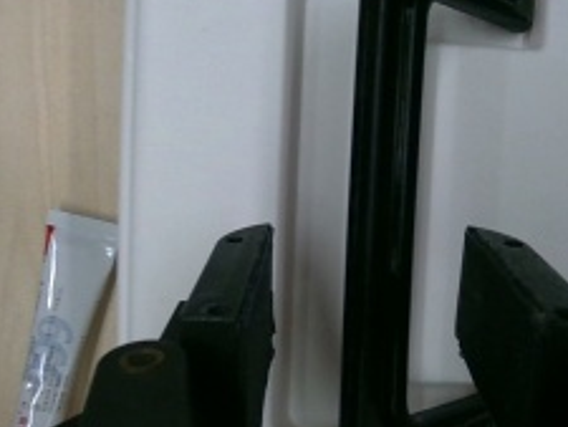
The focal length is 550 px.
far object the point at (480, 150) vs the black handle near (384, 216): the point at (480, 150)
the point at (119, 392) to the black handle near (384, 216) dist: 5.8 cm
depth at the point at (503, 329): 8.0 cm
the point at (503, 329) → the point at (185, 370) length: 4.6 cm
closer: the point at (46, 26) or the point at (528, 264): the point at (528, 264)
distance between the point at (480, 150) and the point at (46, 26): 21.2 cm
